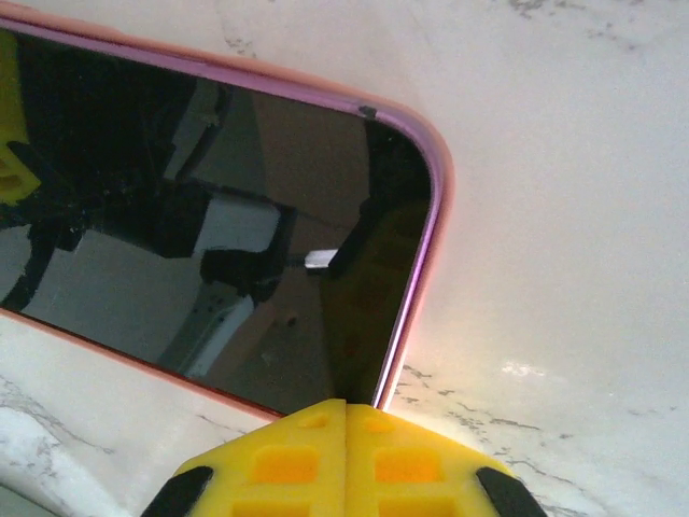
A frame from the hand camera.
camera to the glossy screen seen at <215, 226> distance pls
Options: 0.091 m | 0.432 m | 0.042 m | 0.198 m
-> 0.091 m
What distance is point <482, 369> from the camera at?
Options: 0.045 m | 0.336 m | 0.171 m | 0.088 m
-> 0.088 m
What's the distance between the glossy screen seen at <215, 226> and point <476, 209>?
Options: 0.155 m | 0.076 m | 0.109 m | 0.053 m
-> 0.053 m
What's the camera's distance to point <346, 53>?
Options: 0.074 m | 0.109 m
-> 0.074 m
Can you tell how far point <411, 445> is from the camera?
Options: 0.323 m | 0.152 m | 0.072 m | 0.034 m
-> 0.072 m
State how much farther from the camera point <227, 349> is than point <271, 64>.
Options: 0.023 m | 0.050 m | 0.107 m
-> 0.023 m
Point <227, 450> is how far from the camera?
Options: 0.070 m | 0.277 m | 0.139 m | 0.552 m
-> 0.070 m
Checking: how far is point <476, 209> from my camera right now?
Options: 0.077 m | 0.039 m
-> 0.077 m
